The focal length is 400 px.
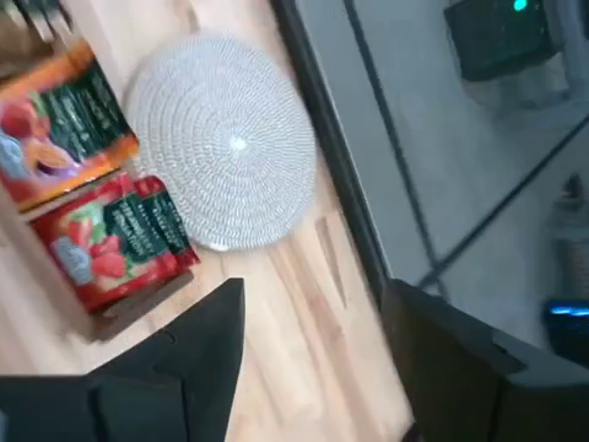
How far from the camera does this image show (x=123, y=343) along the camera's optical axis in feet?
0.938

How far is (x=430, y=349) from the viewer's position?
3.19 inches

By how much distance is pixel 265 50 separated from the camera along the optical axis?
400 millimetres

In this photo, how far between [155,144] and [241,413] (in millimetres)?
241

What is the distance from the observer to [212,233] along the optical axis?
1.093ft

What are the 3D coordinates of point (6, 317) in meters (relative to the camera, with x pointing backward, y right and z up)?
(-0.240, -0.182, -0.061)

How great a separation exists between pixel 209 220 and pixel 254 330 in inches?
4.39

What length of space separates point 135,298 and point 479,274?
2.507 metres

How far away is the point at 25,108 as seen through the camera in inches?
8.39

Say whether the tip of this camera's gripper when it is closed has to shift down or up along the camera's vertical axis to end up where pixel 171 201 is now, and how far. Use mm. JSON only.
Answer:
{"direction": "up", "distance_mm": 32}

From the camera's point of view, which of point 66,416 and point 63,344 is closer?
point 66,416

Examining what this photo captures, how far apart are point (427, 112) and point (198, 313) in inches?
90.96

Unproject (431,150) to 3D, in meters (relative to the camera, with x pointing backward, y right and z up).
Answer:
(-2.186, 0.735, 0.380)

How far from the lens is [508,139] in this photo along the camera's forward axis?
9.254ft

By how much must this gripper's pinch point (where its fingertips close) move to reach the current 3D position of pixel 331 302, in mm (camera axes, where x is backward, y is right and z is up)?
(-321, 35, -68)

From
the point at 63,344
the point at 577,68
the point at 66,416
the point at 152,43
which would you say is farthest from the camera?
the point at 577,68

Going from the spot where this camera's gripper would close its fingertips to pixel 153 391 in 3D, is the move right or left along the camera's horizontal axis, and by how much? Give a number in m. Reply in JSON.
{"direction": "left", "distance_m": 0.022}

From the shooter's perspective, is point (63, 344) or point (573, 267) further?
point (573, 267)

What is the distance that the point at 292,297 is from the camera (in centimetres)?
39.6

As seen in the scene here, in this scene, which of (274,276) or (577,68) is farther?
(577,68)

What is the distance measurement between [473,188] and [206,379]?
8.655 feet

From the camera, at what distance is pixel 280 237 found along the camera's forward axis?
15.02 inches

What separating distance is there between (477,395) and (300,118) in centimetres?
37.2

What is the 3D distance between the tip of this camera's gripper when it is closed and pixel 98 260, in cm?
18.2

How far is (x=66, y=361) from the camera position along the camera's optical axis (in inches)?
10.25

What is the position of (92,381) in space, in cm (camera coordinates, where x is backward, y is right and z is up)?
(-3.5, -1.8, -1.4)

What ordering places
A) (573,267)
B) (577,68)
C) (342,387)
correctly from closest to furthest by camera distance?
1. (342,387)
2. (577,68)
3. (573,267)
